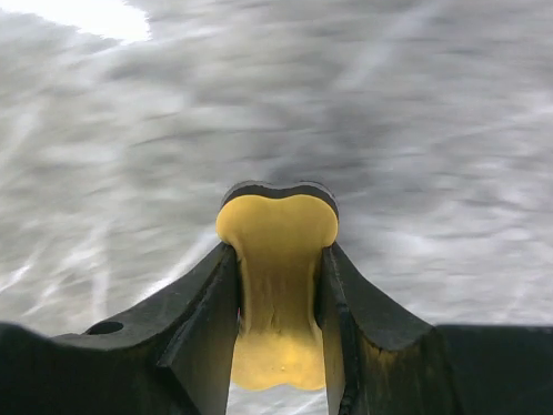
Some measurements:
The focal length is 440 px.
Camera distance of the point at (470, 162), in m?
0.172 m.

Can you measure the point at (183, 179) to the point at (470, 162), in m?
0.114 m.

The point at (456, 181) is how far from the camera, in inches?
7.0 in.

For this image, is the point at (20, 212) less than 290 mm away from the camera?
Yes.

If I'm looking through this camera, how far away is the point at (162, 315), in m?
0.083 m.

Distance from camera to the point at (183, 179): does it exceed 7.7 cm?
Yes.

